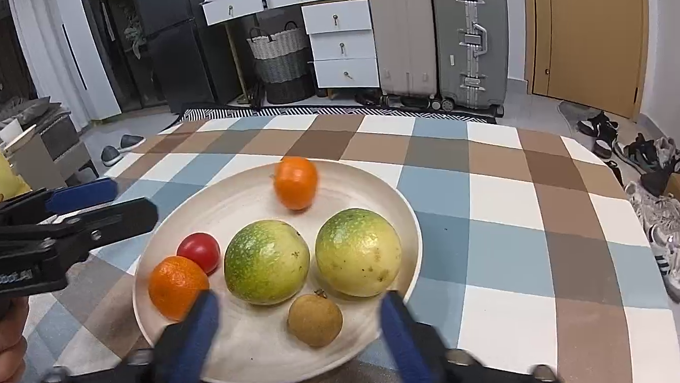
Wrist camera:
Point to the small brown fruit. Answer: 315,321
Where in the image do you see a red tomato, and how far from the camera (in millimeters)? Answer: 198,252, 220 mm
Can the camera see the cream plate right now? Reply YES or NO. Answer: YES
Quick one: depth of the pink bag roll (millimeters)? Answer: not in this picture
